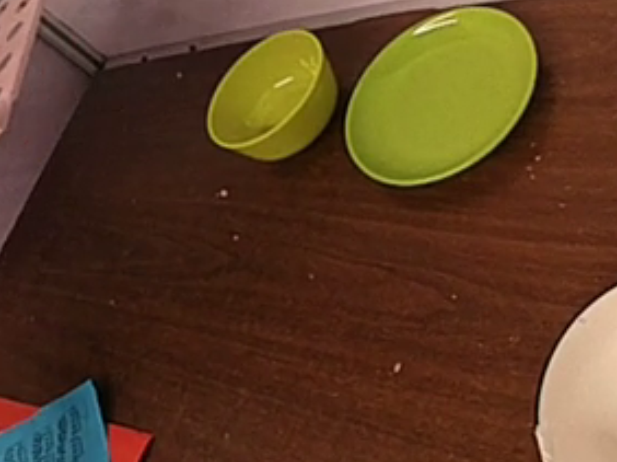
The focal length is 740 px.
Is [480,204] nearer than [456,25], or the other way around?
[480,204]

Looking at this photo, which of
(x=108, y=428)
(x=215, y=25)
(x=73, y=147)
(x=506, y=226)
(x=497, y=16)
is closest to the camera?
(x=506, y=226)

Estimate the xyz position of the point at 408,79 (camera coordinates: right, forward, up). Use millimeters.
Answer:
(75, 542, 111)

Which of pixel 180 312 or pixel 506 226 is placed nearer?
pixel 506 226

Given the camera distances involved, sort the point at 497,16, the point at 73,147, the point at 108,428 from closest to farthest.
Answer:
the point at 497,16 < the point at 108,428 < the point at 73,147

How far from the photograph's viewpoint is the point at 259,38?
2.420 feet

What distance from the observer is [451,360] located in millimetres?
415

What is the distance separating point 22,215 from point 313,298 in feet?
1.618

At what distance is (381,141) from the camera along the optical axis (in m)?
0.526

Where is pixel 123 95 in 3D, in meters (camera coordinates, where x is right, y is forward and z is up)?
(-0.214, 0.835, 0.158)

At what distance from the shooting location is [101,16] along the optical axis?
2.809 feet

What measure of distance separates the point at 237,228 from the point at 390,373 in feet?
0.676

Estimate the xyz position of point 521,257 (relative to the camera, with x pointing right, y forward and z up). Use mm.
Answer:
(124, 421, -16)

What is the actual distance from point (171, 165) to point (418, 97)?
0.272 m

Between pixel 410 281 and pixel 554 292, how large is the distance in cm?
9.8

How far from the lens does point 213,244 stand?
599 mm

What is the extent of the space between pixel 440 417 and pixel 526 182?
0.495ft

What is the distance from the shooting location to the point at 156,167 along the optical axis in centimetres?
71.1

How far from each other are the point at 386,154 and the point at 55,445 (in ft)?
1.194

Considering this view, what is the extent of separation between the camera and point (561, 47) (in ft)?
1.562

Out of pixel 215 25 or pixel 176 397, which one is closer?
pixel 176 397

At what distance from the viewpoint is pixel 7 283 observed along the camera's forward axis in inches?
30.98

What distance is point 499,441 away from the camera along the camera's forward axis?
0.373 m
